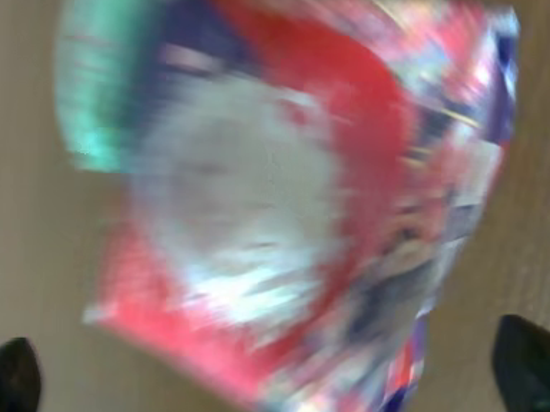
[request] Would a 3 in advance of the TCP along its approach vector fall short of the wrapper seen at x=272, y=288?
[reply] nope
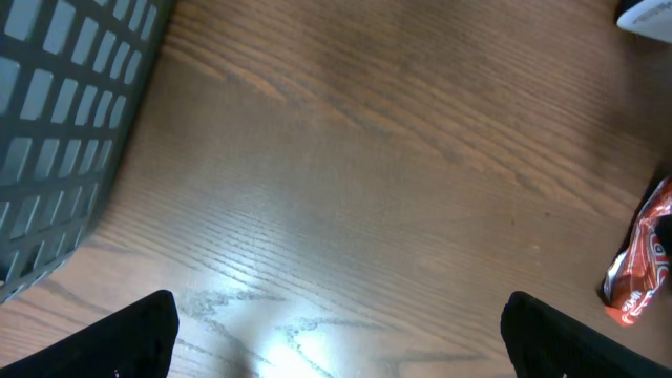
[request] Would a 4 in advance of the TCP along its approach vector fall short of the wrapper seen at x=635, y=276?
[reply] yep
